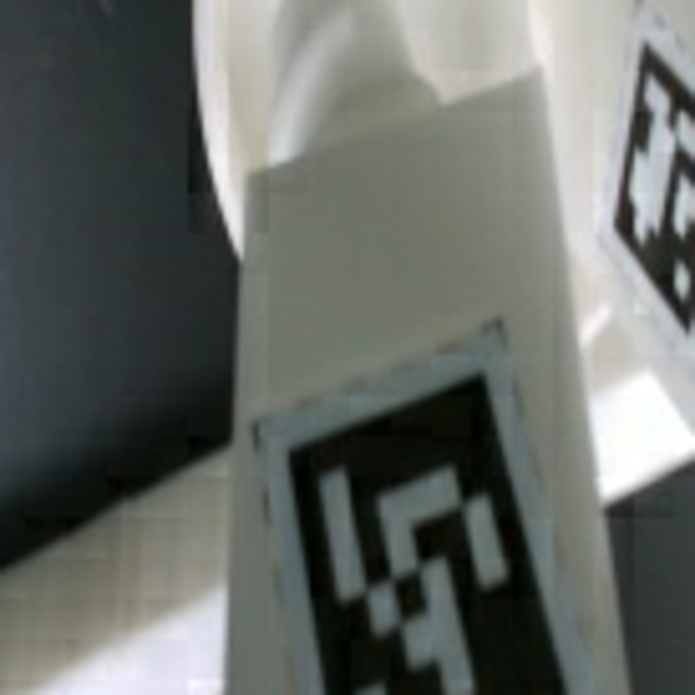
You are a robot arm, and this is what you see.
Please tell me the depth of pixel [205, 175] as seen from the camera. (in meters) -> 0.184 m
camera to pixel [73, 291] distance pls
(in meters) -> 0.190 m
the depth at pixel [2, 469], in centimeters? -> 20.4 cm
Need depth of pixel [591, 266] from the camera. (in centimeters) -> 15.2 cm
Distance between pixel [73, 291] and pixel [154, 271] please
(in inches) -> 0.7 in
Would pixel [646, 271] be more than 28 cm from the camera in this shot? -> no
